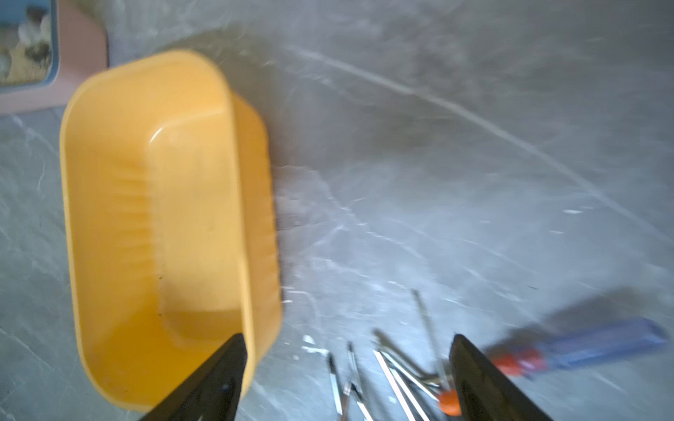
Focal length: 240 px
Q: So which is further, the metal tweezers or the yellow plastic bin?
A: The yellow plastic bin
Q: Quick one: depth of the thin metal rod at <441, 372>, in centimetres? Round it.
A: About 19 cm
